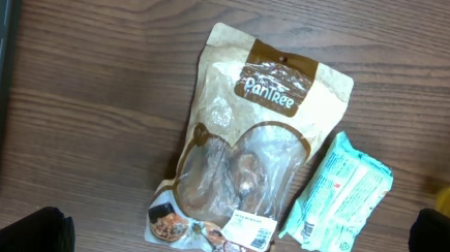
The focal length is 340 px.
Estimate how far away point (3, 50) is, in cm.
29.0
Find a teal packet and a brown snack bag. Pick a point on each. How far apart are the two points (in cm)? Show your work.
Teal packet: at (349, 186), depth ~ 33.8 cm
Brown snack bag: at (271, 96), depth ~ 33.7 cm
Offset in the image plane ~ 12.0 cm
Depth offset = 33.8 - 33.7 = 0.1 cm
Distance = sqrt(offset in the image plane**2 + depth offset**2) = sqrt(12.0**2 + 0.1**2) = 12.0 cm
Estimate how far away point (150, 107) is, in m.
0.345
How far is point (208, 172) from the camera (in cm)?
31.7
